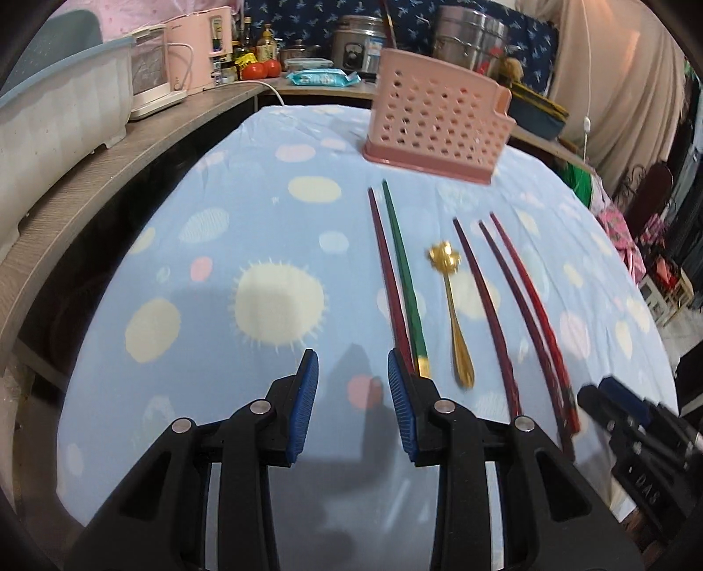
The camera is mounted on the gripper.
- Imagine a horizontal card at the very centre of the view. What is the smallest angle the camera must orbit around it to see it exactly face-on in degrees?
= 39
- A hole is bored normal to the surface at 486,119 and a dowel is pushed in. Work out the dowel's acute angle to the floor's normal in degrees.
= 88
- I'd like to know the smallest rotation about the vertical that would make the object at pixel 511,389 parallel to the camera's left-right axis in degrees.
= 72
